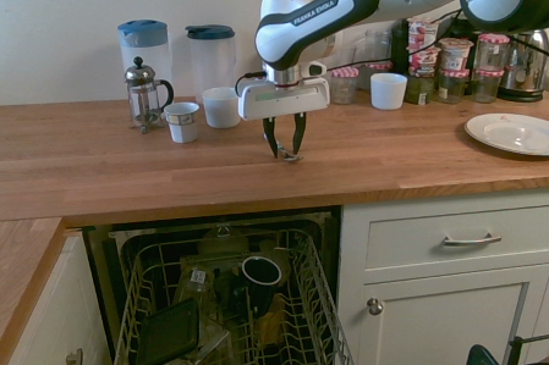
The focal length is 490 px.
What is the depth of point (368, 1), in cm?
72.6
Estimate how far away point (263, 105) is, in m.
1.015
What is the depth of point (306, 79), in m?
1.018
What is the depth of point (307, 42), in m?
0.805
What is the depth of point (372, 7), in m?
0.731
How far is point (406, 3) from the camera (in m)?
0.724
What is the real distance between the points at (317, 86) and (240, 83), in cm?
16.7
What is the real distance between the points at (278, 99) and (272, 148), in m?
0.112
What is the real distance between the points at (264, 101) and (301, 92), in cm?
8.4
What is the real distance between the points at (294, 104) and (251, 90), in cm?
10.1
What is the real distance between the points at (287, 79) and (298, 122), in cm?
11.7
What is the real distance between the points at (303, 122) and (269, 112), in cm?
8.8
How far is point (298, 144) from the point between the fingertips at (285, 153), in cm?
3.6
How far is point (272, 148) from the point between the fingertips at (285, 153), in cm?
4.3
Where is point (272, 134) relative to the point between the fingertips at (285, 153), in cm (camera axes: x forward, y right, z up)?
-4.1, -2.9, 4.0
